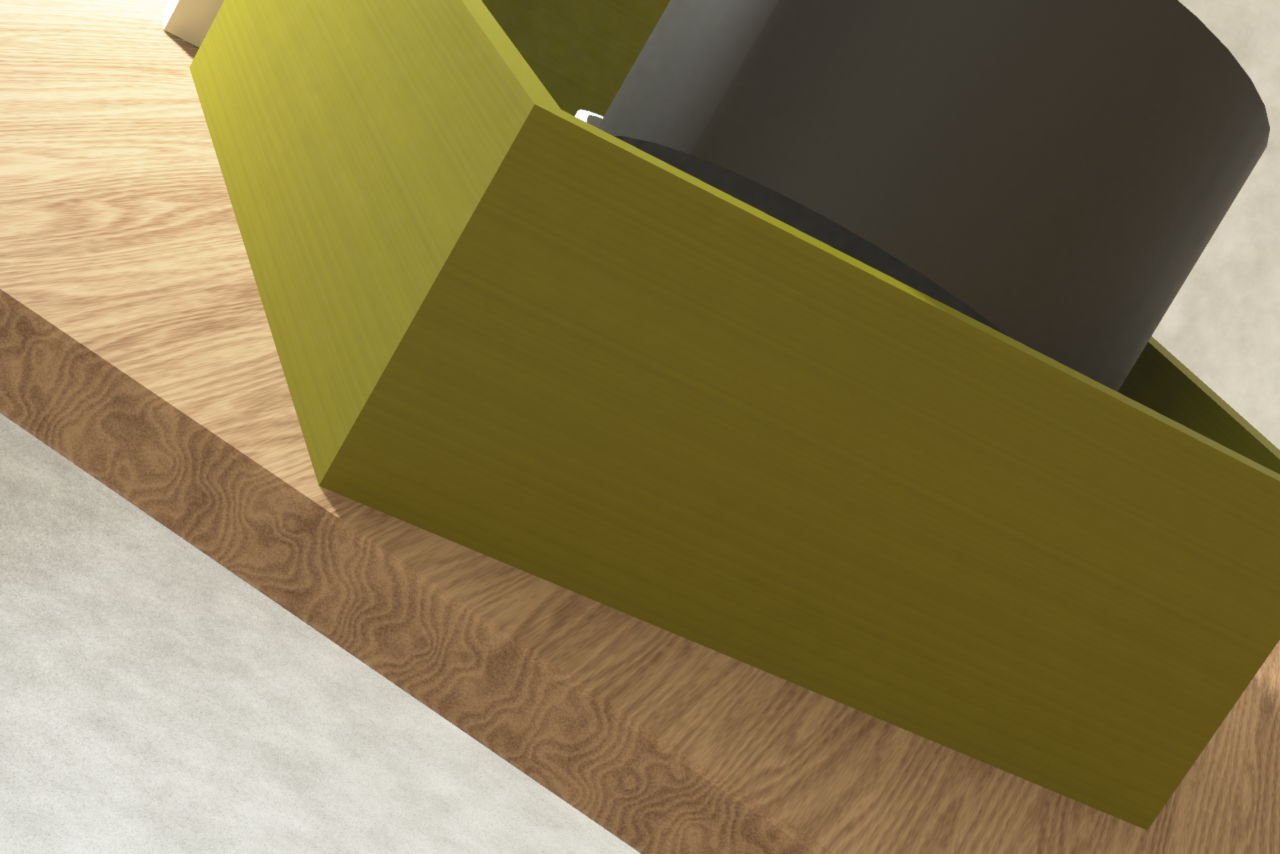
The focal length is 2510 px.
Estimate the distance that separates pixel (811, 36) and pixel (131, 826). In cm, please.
162.4
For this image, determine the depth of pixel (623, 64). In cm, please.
106.7
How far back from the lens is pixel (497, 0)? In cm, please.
104.2
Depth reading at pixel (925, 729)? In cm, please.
76.5
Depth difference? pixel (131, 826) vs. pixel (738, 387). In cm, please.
153.3
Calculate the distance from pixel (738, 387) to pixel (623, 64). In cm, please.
39.5
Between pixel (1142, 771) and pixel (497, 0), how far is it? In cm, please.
43.7
